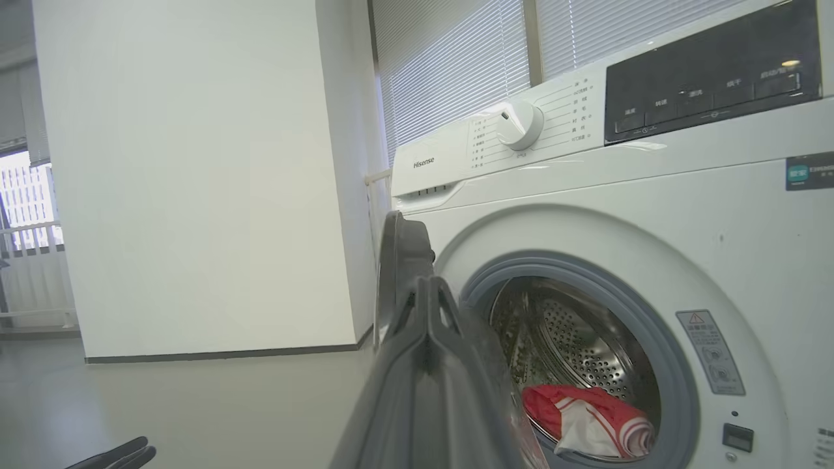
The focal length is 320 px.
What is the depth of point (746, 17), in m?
0.228
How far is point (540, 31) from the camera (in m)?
1.046
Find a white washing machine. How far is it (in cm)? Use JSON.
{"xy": [621, 200], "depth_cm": 29.5}
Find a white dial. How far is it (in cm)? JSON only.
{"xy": [522, 118], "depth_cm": 36.8}
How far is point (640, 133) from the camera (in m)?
0.285
